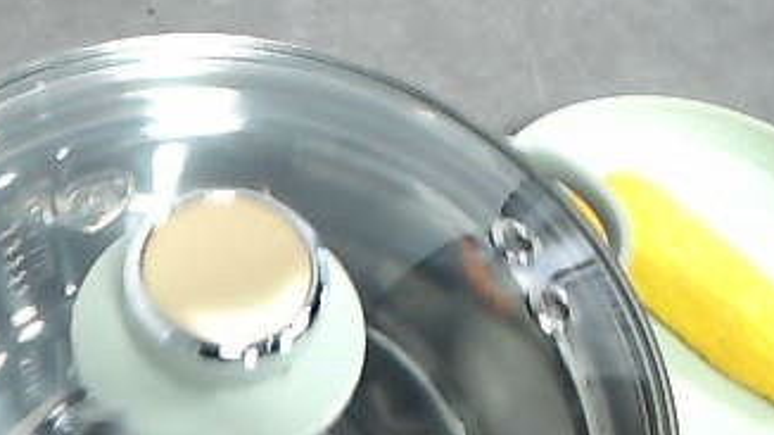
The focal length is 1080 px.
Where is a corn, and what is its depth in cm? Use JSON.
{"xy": [722, 305], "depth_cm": 44.3}
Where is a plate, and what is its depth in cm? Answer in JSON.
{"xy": [770, 191], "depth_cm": 51.5}
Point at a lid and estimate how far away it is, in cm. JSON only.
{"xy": [243, 253], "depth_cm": 24.6}
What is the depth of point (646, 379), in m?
0.297
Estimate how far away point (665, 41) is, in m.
0.583
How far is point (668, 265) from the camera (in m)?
0.454
